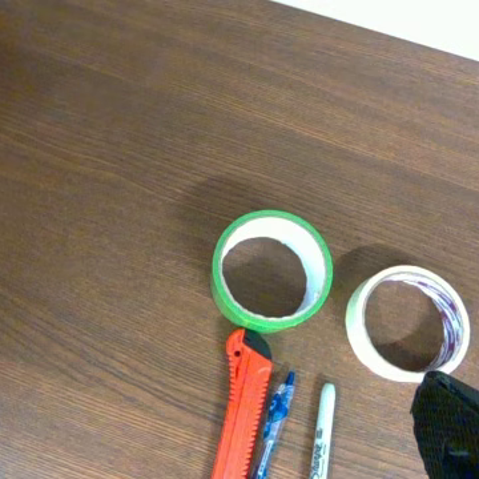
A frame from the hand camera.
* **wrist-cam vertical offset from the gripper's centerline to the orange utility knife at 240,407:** 18.3 cm down
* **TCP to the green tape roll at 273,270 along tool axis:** 25.4 cm
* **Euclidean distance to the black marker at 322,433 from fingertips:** 27.0 cm
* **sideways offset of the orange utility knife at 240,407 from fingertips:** 2.5 cm right
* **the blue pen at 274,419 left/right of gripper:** right
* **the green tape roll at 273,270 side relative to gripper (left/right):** right
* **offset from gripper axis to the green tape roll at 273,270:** 5.7 cm right, 11.5 cm down
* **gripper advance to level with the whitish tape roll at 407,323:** 22.3 cm
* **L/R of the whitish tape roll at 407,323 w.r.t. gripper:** right
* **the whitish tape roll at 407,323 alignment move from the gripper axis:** 16.8 cm right, 14.9 cm down
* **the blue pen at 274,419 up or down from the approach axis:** down
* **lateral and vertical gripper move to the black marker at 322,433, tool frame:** 8.7 cm right, 20.1 cm down
